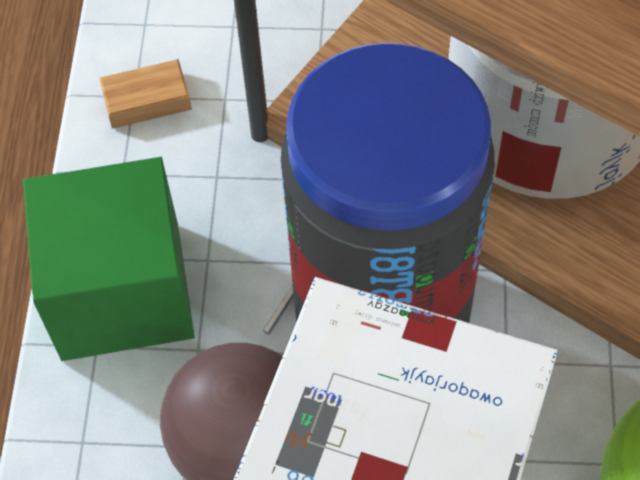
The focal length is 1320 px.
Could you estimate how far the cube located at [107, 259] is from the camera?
49 cm.

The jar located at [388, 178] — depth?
40 cm.

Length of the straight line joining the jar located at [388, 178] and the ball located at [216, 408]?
11 cm.

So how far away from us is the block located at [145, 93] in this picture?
58 cm.

